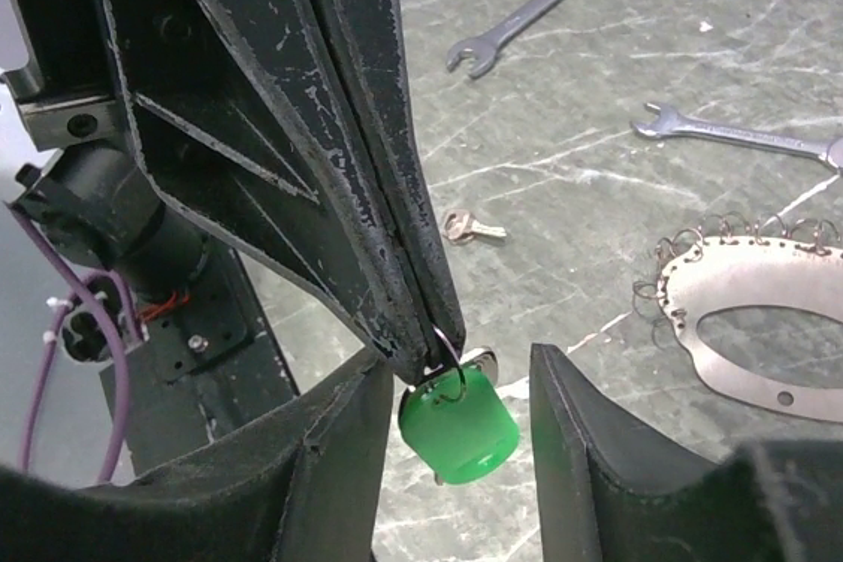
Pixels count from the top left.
Input: Would a 200 millimeters advance of the TCP along its approach vector fall short of the plain silvery key @ (464, 227)? Return a boolean.
Output: True
Input: Closer to the TCP: the green key @ (459, 429) or the small open-ended wrench @ (671, 126)?
Output: green key
